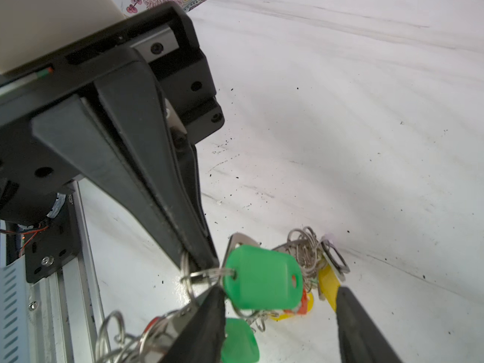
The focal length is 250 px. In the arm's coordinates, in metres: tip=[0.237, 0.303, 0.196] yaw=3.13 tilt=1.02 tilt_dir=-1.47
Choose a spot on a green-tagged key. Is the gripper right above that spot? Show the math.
Green-tagged key: at (261, 276)
Spot straight below the gripper: (274, 303)
Offset right in the picture ≈ -0.003 m
Offset up in the picture ≈ 0.008 m
Picture right, in the arm's axes = (cos(yaw), sin(yaw)) = (cos(3.13), sin(3.13)) = (-1.000, 0.012)
Picture up, in the arm's axes = (-sin(yaw), cos(yaw)) = (-0.012, -1.000)
Move = offset right × picture right + offset up × picture up = -0.003 × (-1.000, 0.012) + 0.008 × (-0.012, -1.000) = (0.003, -0.008) m
New position = tip + move = (0.237, 0.303) + (0.003, -0.008) = (0.240, 0.295) m
Distance to move = √(0.003² + (-0.008)²) = 0.009 m
Lined up (within 0.02 m)? 0.009 < 0.02, so yes
